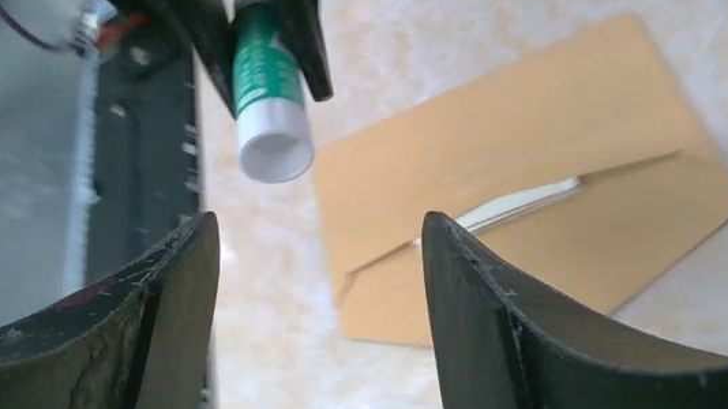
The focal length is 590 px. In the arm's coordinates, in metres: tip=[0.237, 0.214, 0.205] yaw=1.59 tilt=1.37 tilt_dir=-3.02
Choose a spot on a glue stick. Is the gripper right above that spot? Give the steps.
Glue stick: at (274, 139)
Where the gripper would land: (493, 340)
Offset right in the picture ≈ -0.004 m
Offset up in the picture ≈ 0.017 m
Picture right, in the arm's axes = (cos(yaw), sin(yaw)) = (cos(1.59), sin(1.59)) = (-0.019, 1.000)
Picture up, in the arm's axes = (-sin(yaw), cos(yaw)) = (-1.000, -0.019)
Move = offset right × picture right + offset up × picture up = -0.004 × (-0.019, 1.000) + 0.017 × (-1.000, -0.019) = (-0.017, -0.004) m
Goal = tip + move = (0.237, 0.214) + (-0.017, -0.004) = (0.220, 0.210) m
Distance to move = √((-0.017)² + (-0.004)²) = 0.017 m
Lined up (within 0.02 m)? 0.017 < 0.02, so yes
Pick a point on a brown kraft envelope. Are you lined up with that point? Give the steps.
Brown kraft envelope: at (580, 112)
Where the gripper would land: (493, 340)
Offset right in the picture ≈ 0.064 m
Offset up in the picture ≈ 0.117 m
Picture right, in the arm's axes = (cos(yaw), sin(yaw)) = (cos(1.59), sin(1.59)) = (-0.019, 1.000)
Picture up, in the arm's axes = (-sin(yaw), cos(yaw)) = (-1.000, -0.019)
Move = offset right × picture right + offset up × picture up = 0.064 × (-0.019, 1.000) + 0.117 × (-1.000, -0.019) = (-0.118, 0.062) m
Goal = tip + move = (0.237, 0.214) + (-0.118, 0.062) = (0.119, 0.276) m
Distance to move = √((-0.118)² + 0.062²) = 0.133 m
Lined up (within 0.02 m)? 0.133 ≥ 0.02, so no
